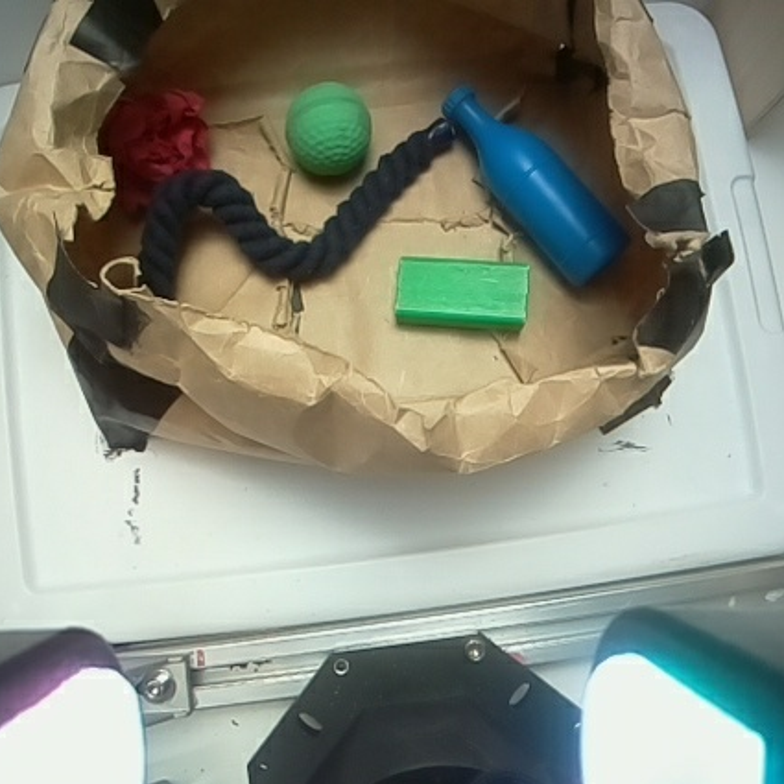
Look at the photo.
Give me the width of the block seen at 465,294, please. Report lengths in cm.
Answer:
I'd put it at 3.2 cm.
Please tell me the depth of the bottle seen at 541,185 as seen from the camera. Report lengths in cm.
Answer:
Around 27.2 cm.
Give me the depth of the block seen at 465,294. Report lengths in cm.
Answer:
The camera is 28.1 cm from the block seen at 465,294.
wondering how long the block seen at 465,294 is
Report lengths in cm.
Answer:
Estimated 6.1 cm.
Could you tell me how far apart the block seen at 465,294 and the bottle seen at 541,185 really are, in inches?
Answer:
The distance is about 2.3 in.
